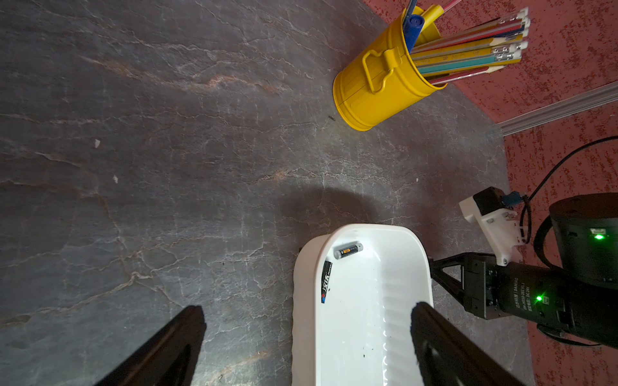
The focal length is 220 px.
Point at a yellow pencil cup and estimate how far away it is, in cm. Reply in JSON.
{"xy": [380, 83], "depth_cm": 24.6}
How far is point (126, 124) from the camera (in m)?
0.180
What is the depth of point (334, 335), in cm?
24.7
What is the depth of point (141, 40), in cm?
19.7
